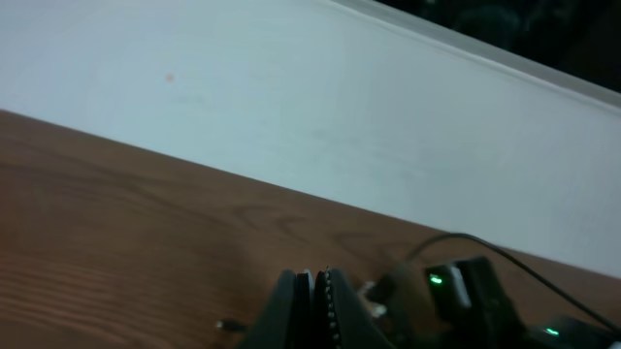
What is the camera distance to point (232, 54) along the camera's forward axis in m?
0.509

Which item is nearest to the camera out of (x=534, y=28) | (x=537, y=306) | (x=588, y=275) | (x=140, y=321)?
(x=140, y=321)

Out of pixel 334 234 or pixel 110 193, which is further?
pixel 334 234

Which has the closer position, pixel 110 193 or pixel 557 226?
pixel 110 193

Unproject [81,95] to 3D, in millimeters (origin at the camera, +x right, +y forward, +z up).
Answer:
(-415, 558, 142)

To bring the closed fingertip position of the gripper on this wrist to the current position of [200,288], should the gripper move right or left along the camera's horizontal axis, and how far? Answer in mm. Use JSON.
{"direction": "left", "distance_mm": 159}

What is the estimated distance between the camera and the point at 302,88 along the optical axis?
54.1 centimetres

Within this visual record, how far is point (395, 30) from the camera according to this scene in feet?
1.580

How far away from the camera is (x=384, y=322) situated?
386mm

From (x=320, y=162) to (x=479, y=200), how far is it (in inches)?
13.96

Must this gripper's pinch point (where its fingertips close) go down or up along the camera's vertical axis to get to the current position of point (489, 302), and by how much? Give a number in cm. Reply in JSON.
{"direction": "down", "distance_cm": 9.2}

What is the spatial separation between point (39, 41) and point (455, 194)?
2.637 feet

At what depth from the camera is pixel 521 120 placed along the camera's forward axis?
22.26 inches

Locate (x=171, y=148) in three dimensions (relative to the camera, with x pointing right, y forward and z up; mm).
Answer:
(-280, 620, 52)

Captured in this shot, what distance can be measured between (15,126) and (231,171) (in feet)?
1.279

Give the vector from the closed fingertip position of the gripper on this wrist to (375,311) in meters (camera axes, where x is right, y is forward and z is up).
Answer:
(0.077, 0.292, -0.135)

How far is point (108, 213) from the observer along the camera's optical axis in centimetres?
49.0

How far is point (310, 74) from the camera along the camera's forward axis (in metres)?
0.526

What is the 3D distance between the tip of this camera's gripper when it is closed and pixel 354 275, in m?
0.482

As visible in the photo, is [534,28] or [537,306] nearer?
[534,28]

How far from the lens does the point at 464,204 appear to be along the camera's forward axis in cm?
68.0

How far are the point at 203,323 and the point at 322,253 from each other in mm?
230

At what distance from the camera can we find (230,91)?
546mm

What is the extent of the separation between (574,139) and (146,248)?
2.525 ft

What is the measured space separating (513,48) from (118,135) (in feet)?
2.400

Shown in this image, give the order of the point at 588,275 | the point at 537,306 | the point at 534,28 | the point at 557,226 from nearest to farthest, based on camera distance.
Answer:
the point at 534,28, the point at 537,306, the point at 557,226, the point at 588,275

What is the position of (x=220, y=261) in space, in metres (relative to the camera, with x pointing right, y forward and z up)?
(-0.144, 0.490, -0.134)
